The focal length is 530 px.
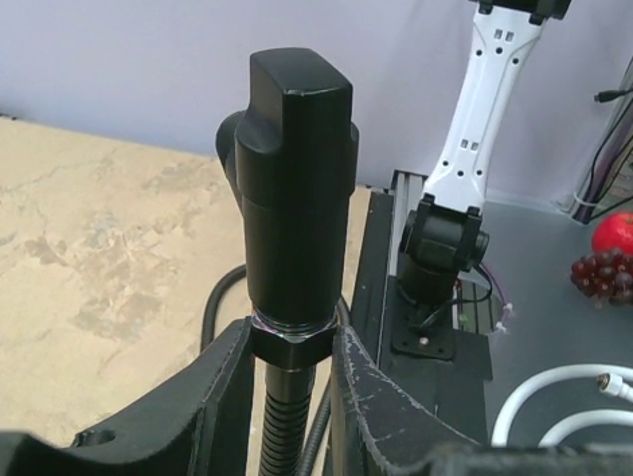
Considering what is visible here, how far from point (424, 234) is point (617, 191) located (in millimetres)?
451

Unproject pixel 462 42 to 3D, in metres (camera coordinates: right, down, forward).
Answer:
(0.208, -0.277, 0.742)

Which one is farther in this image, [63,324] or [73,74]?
[73,74]

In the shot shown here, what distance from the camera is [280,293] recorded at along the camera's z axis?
4.81 inches

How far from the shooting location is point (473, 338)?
0.606 metres

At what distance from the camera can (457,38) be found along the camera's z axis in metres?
0.739

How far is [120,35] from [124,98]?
4.21 inches

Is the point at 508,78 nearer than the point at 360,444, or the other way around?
the point at 360,444

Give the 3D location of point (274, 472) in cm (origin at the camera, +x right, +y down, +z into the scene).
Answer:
(-1.2, 7.0, 15.5)

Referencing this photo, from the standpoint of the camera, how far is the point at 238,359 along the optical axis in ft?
0.360

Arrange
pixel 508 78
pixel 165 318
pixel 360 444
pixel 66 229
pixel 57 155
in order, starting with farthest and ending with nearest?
pixel 57 155
pixel 66 229
pixel 165 318
pixel 508 78
pixel 360 444

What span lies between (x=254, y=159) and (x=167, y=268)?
57.7cm

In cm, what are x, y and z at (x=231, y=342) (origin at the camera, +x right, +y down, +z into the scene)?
(-1.9, 2.4, 11.9)

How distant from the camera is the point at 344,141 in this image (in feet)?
0.335

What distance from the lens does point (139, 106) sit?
2.950 ft

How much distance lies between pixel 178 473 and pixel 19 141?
919 mm

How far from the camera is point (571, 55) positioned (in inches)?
28.48

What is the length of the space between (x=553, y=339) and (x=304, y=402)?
55.5cm

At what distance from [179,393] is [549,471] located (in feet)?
0.232

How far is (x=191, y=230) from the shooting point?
714 mm

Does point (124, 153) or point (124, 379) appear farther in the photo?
point (124, 153)

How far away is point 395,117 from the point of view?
827 mm

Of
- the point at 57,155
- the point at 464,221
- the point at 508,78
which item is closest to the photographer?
the point at 508,78
